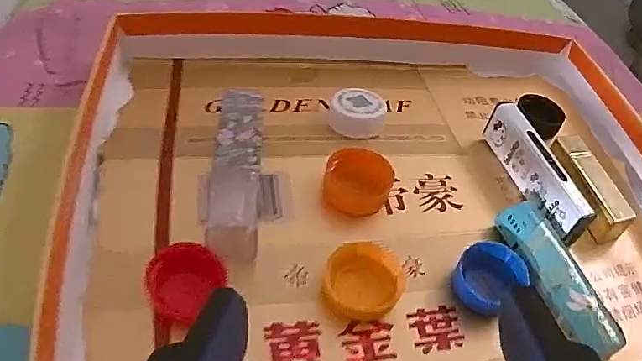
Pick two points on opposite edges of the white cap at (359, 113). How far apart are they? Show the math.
Physical span ≈ 2.9 cm
Endpoints: (329, 113), (386, 113)
Apparent span = 386 − 329 = 57 px
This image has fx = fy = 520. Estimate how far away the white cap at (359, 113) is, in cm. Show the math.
Depth = focal length × physical span / apparent span = 520 × 2.9 / 57 = 26.5 cm
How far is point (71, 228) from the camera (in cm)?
16.9
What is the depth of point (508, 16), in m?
0.42
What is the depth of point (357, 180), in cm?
22.8
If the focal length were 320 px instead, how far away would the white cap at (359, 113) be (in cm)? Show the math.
Depth = focal length × physical span / apparent span = 320 × 2.9 / 57 = 16.3 cm
